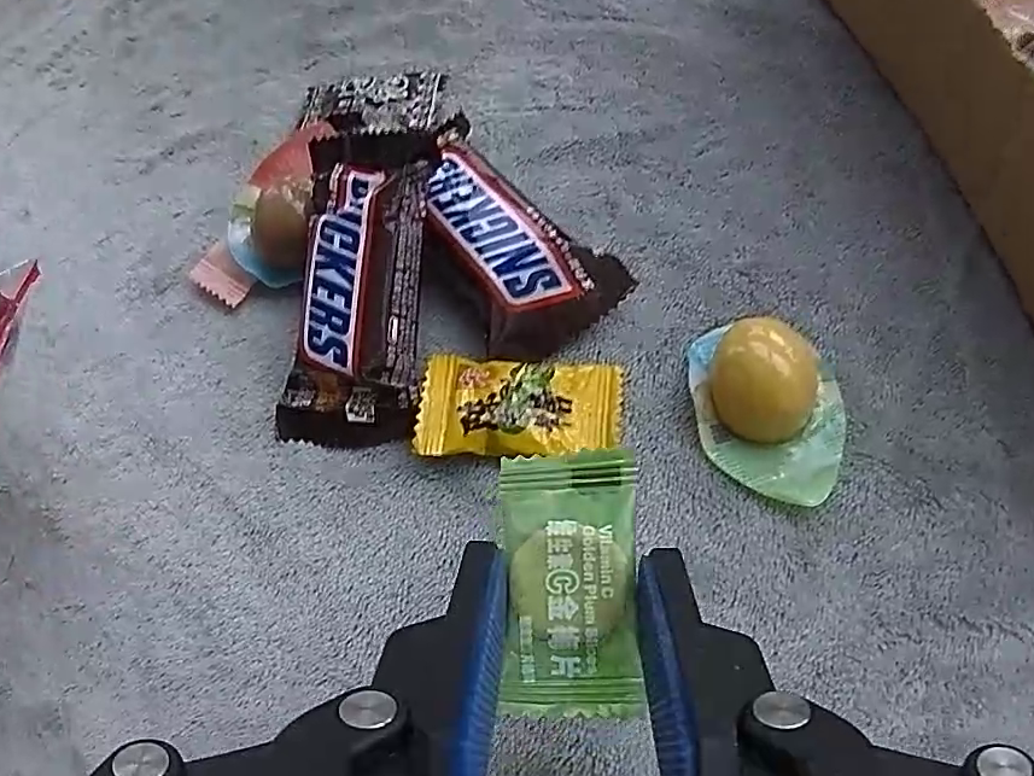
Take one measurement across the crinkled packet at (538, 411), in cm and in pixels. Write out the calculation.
Actual size: about 4.8 cm
Endpoints: (419, 404), (619, 417)
Apparent size = sqrt((619 - 419)^2 + (417 - 404)^2) = 200 px
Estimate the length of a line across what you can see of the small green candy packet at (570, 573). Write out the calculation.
Actual size: about 4.5 cm
Endpoints: (570, 455), (572, 716)
Apparent size = sqrt((572 - 570)^2 + (716 - 455)^2) = 261 px
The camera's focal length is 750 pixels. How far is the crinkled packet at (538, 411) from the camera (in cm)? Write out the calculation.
Distance = focal length * actual size / apparent size = 750 * 4.8 / 200 = 18.0 cm
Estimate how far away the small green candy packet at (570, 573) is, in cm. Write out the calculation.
Distance = focal length * actual size / apparent size = 750 * 4.5 / 261 = 12.9 cm
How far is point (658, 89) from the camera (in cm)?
22.8
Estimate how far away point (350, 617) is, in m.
0.161
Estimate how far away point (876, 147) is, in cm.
21.4
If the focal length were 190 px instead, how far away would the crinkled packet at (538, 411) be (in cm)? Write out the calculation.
Distance = focal length * actual size / apparent size = 190 * 4.8 / 200 = 4.6 cm
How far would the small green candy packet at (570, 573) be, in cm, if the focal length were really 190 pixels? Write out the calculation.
Distance = focal length * actual size / apparent size = 190 * 4.5 / 261 = 3.3 cm
